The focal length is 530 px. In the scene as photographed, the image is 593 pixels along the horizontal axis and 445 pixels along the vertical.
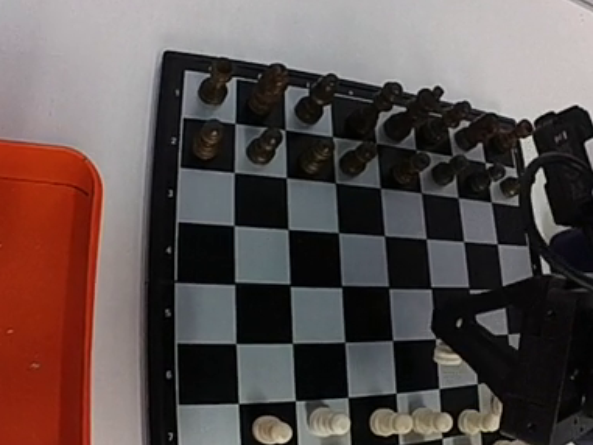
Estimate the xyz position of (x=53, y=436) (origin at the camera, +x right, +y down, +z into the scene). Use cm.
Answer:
(-12.5, 10.8, 23.7)

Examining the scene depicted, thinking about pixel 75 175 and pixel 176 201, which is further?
pixel 176 201

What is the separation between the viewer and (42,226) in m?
0.266

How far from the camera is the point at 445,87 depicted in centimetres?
40.6

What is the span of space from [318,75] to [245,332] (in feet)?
0.578

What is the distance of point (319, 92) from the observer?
0.988ft

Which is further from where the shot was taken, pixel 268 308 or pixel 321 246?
pixel 321 246

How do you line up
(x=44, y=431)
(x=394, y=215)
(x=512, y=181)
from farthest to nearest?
1. (x=512, y=181)
2. (x=394, y=215)
3. (x=44, y=431)

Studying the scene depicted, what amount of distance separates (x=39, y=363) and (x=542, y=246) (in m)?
0.350

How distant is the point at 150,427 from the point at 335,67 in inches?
10.53

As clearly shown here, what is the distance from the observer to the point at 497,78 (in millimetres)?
435

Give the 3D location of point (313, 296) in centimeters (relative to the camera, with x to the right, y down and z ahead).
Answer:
(1.0, 4.2, 29.7)

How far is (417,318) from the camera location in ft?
1.040

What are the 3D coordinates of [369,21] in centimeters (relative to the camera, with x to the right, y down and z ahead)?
(5.7, -16.1, 39.9)

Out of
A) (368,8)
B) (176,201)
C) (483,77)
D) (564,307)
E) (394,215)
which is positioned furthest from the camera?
(483,77)

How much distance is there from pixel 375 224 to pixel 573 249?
0.176 metres

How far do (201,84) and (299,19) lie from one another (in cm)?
11.2

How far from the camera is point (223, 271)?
0.283m

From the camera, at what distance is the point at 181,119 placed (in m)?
0.300

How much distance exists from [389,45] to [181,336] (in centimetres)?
27.2

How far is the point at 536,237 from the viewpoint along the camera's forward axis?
1.197 ft

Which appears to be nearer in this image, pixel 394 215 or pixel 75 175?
pixel 75 175

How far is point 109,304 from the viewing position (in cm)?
27.1
